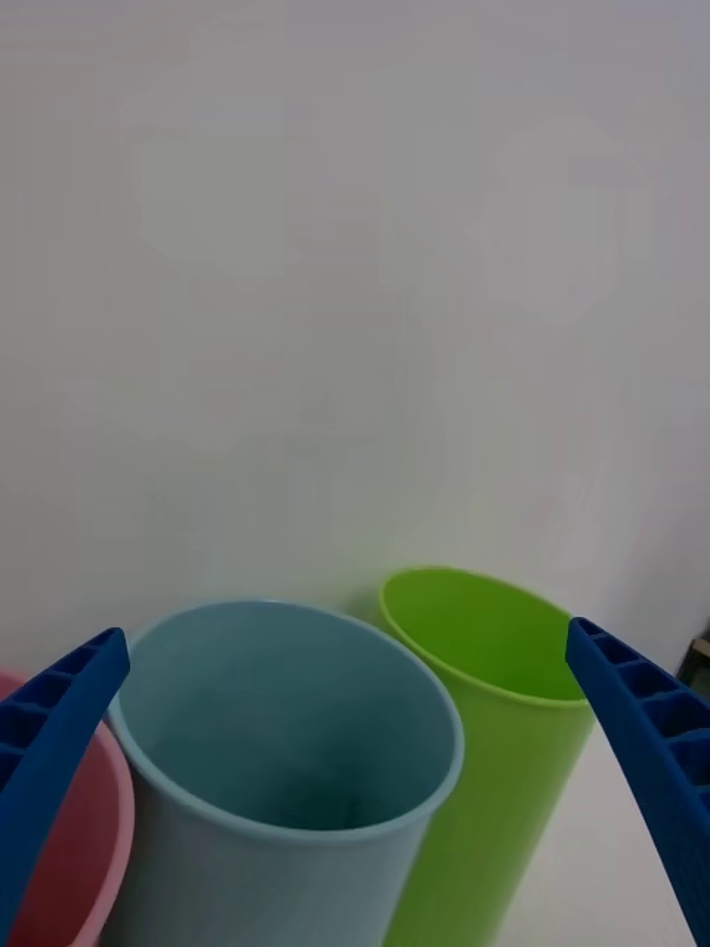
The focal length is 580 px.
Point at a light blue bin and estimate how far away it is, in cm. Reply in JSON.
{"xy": [281, 844], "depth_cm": 20.0}
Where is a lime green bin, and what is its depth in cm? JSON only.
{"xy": [502, 724], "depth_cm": 32.2}
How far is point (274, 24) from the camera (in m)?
0.260
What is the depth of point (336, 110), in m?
0.293
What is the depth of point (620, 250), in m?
0.508
